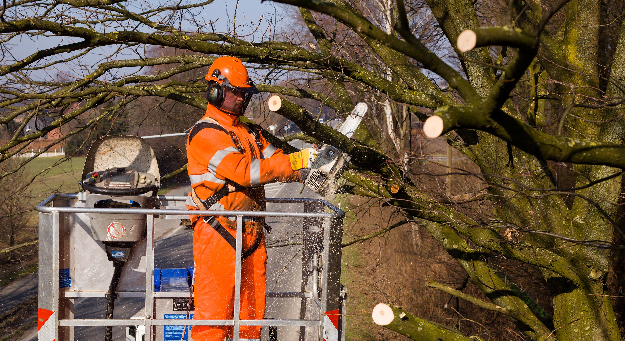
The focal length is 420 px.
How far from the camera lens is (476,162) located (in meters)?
4.09

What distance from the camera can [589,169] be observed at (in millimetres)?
3697

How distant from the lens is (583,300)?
3.74 metres

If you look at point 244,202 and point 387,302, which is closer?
point 244,202

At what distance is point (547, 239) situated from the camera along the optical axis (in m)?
3.93

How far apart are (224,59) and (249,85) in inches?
11.0

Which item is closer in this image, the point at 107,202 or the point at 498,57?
the point at 107,202

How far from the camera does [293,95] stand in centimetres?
507

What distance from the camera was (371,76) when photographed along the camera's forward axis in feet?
12.0

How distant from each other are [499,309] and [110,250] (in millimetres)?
3623

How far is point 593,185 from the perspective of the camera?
11.8 feet

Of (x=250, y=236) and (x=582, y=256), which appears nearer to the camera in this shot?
(x=250, y=236)

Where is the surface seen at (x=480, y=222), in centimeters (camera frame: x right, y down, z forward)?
(148, 46, 368)

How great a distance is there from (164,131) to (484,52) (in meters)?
17.1

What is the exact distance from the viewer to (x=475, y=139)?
4098mm

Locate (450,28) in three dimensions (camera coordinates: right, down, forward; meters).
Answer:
(1.17, -1.21, 3.55)

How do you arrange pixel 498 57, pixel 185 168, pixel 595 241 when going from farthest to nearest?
pixel 498 57, pixel 185 168, pixel 595 241

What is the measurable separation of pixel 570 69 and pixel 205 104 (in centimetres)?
342

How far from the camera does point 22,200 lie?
10594 millimetres

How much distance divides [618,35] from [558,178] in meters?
3.02

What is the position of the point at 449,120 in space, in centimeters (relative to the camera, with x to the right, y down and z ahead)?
(50, -18, 152)

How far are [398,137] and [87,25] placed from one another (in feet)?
14.9

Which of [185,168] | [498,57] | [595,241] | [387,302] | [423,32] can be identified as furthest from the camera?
[423,32]
